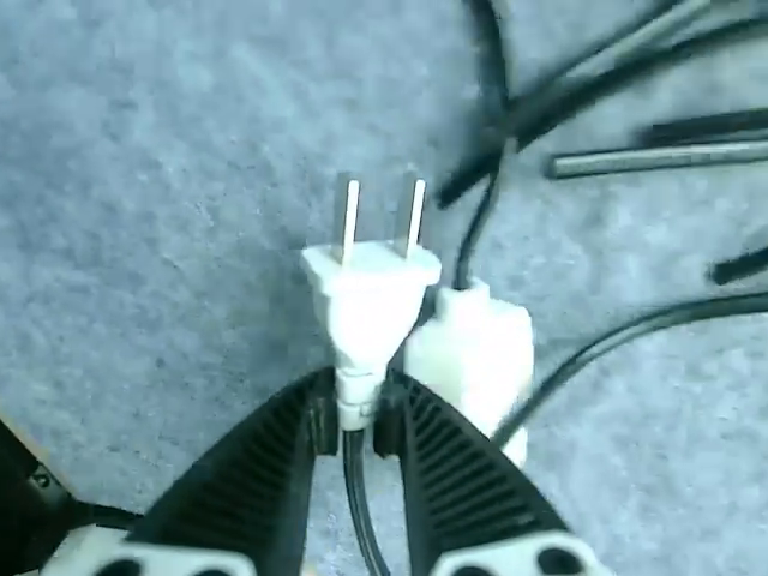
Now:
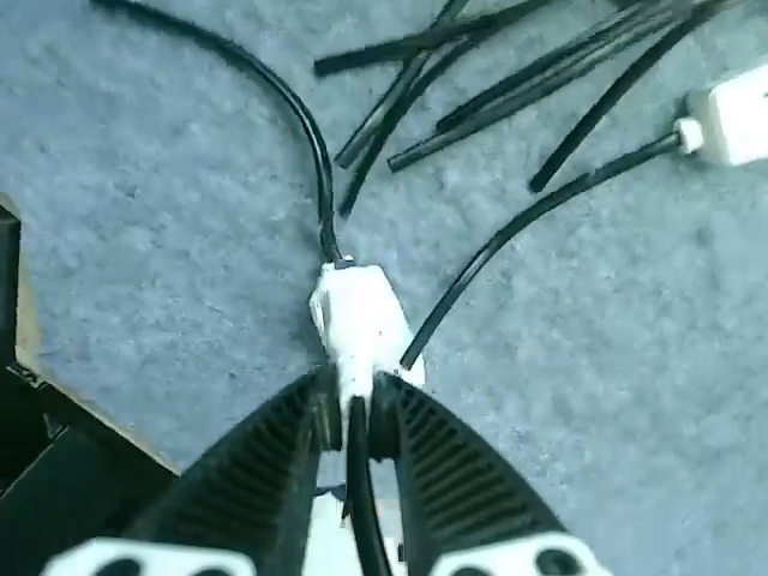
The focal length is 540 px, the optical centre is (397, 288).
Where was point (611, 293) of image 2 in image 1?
[720, 440]
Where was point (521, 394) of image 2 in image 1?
hidden
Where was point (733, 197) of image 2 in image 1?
out of view
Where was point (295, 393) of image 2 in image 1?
on the gripper
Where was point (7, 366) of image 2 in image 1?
out of view
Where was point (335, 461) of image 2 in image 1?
hidden
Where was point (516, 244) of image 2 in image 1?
[647, 339]
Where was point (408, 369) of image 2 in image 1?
hidden
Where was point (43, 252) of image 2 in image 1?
out of view
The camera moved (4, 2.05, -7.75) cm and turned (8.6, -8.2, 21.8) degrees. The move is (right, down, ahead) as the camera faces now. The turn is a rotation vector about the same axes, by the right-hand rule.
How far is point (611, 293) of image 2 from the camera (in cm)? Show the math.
Same point in image 1: (720, 440)
Lens distortion: small
Corrected for the turn = (720, 440) rotated by (-8.6, 8.2, -21.8) degrees = (908, 382)
Parallax in x = 908 - 611 = 297 px
Pixels from centre = 908 - 397 = 511 px
Depth = (focal length * move right - pixels from centre * move ahead) / parallax = (540 * 4 - 511 * (-7.75)) / 297 = (2160 - (-3960.25)) / 297 = 6120.25 / 297 = 20.6 cm
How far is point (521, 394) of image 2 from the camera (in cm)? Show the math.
Same point in image 1: hidden, so can't triangulate
Depth by eye ≈ 22.1 cm
